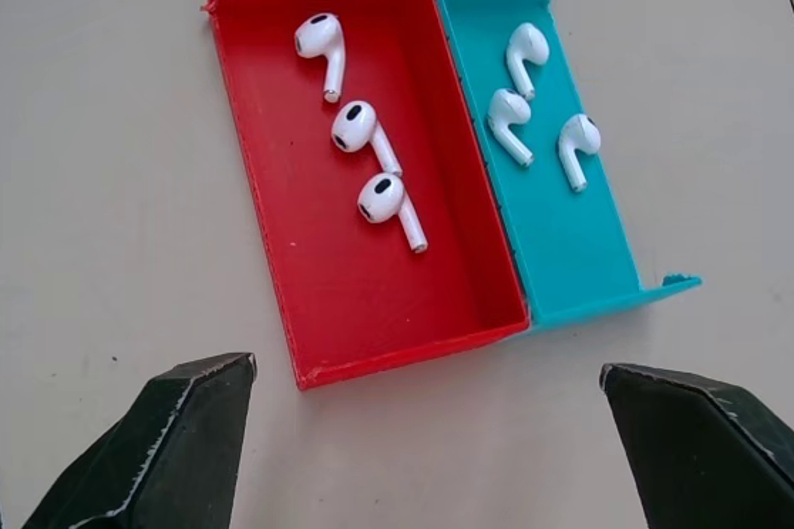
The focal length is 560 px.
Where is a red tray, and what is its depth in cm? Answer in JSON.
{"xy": [367, 306], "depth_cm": 19.2}
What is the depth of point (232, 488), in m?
0.090
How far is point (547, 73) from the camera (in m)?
0.233
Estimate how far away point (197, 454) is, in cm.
7.2
